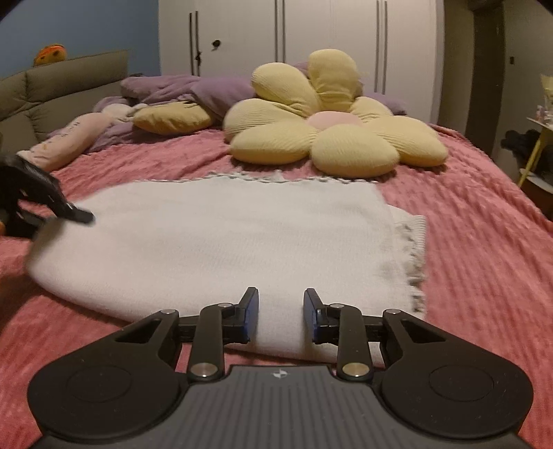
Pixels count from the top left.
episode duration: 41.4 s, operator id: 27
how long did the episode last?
41.4 s
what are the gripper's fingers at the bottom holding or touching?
nothing that i can see
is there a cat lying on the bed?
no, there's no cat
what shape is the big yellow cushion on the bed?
it's shaped like a flower with rounded petals.
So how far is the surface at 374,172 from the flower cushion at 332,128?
Roughly 13.1 centimeters in a straight line.
